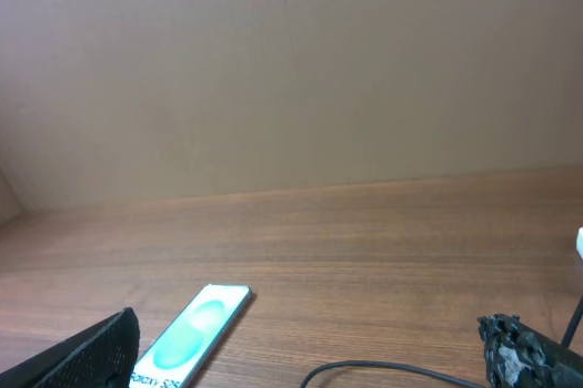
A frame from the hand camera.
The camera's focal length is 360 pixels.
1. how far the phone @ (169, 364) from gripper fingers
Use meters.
That's about 0.305 meters.
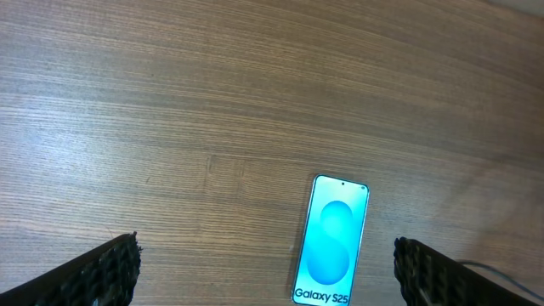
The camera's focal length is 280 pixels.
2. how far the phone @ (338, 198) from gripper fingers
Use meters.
That's about 0.240 meters.
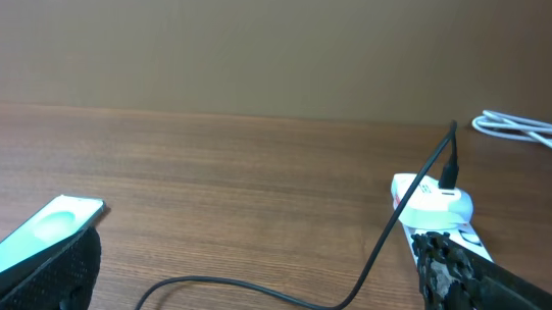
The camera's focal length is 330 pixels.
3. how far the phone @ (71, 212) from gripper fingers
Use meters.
That's about 0.359 meters.
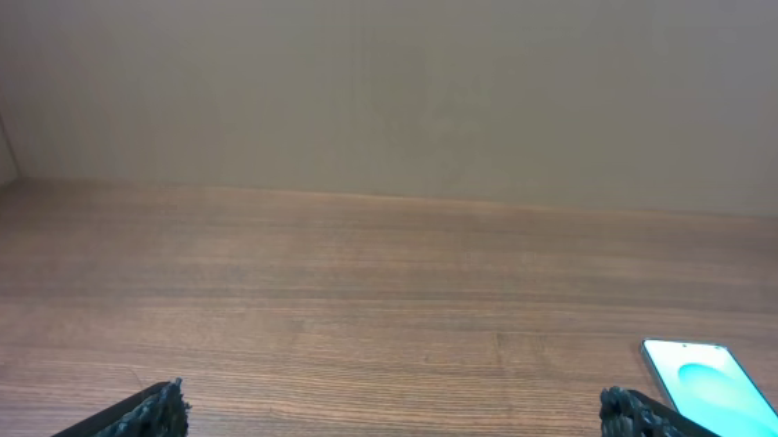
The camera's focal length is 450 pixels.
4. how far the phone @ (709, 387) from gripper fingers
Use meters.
That's about 0.334 meters.
